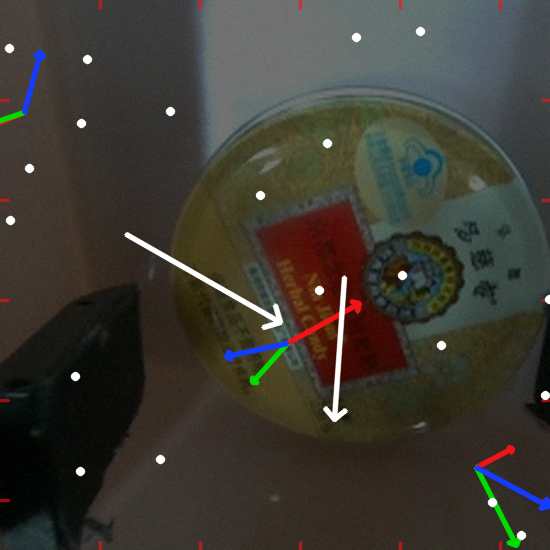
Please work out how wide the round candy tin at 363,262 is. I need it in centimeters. 6 cm
